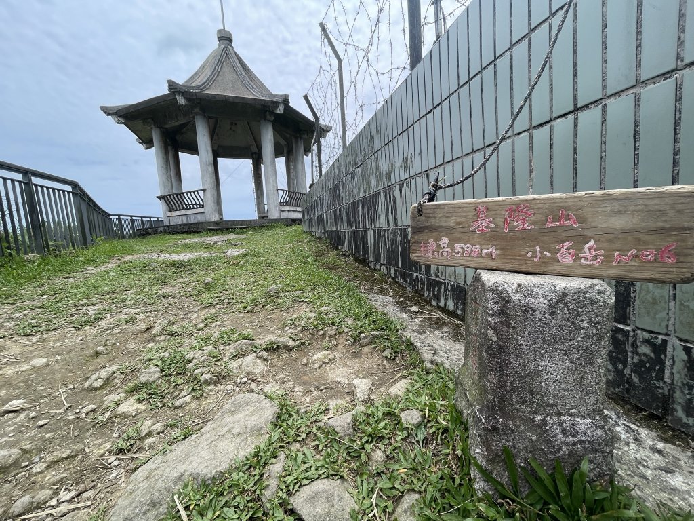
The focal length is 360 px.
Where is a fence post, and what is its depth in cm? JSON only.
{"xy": [33, 214], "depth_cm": 399.7}
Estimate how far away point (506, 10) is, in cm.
158.7
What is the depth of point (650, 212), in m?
1.021
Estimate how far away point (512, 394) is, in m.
1.139
